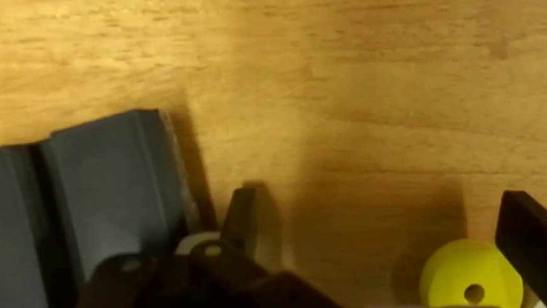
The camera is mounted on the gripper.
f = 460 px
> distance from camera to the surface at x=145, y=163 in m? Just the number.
0.134
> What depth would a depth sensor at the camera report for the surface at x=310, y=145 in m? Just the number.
0.164
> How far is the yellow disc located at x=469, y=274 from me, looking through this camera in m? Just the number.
0.156
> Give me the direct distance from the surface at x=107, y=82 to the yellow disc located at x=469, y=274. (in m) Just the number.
0.141
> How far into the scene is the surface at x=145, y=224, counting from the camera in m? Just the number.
0.135
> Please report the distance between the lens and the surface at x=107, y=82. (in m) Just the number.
0.159
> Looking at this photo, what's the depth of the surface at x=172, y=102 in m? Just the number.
0.161
